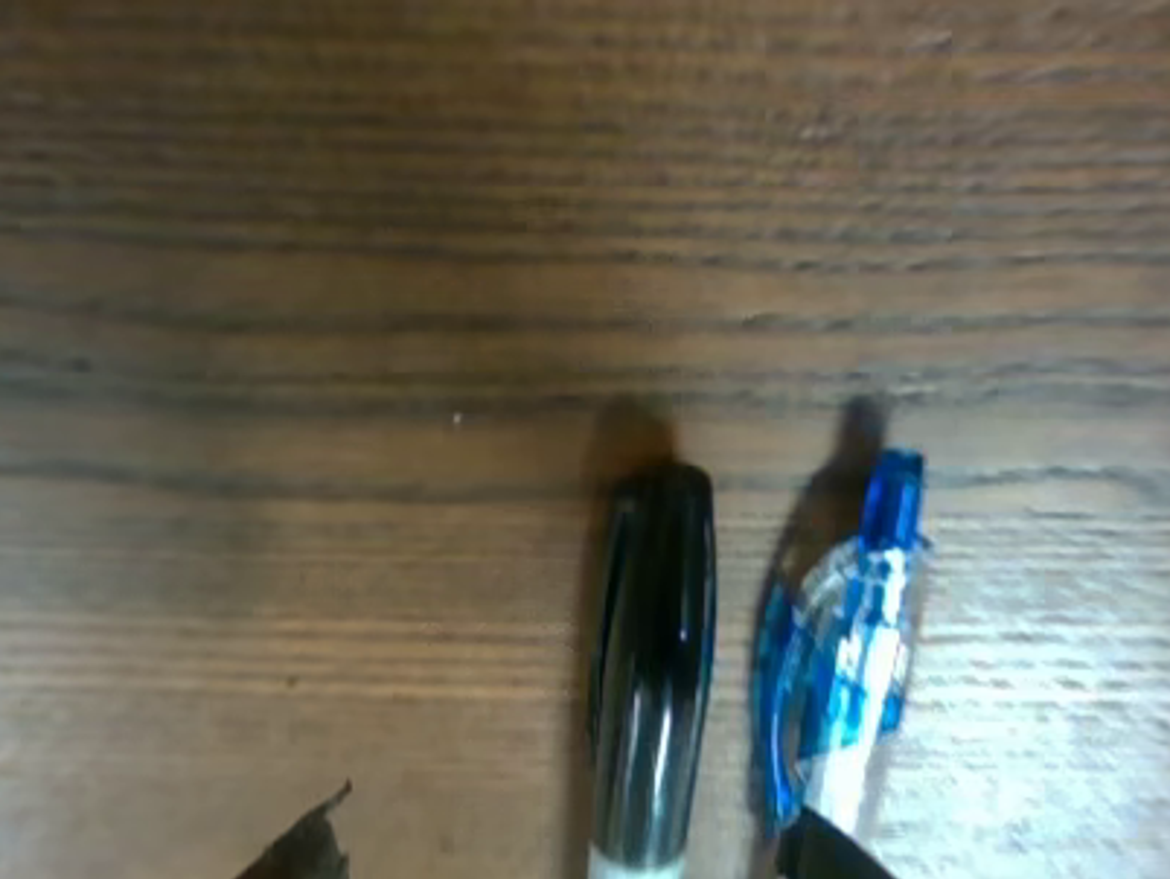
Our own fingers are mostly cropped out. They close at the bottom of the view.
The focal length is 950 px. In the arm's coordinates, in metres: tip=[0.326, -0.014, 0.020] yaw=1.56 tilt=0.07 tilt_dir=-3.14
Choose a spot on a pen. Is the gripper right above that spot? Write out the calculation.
Pen: at (653, 656)
Going straight down, the gripper lands at: (571, 703)
Gap right in the image ≈ 0.010 m
Gap up in the image ≈ 0.013 m
Image right, in the arm's axes = (cos(yaw), sin(yaw)) = (cos(1.56), sin(1.56)) = (0.011, 1.000)
Image up, in the arm's axes = (-sin(yaw), cos(yaw)) = (-1.000, 0.011)
Move = gap right × image right + gap up × image up = 0.010 × (0.011, 1.000) + 0.013 × (-1.000, 0.011) = (-0.013, 0.010) m
Target = tip + move = (0.326, -0.014) + (-0.013, 0.010) = (0.313, -0.004) m
Distance to move = √((-0.013)² + 0.010²) = 0.016 m
Lined up (within 0.02 m)? 0.016 < 0.02, so yes
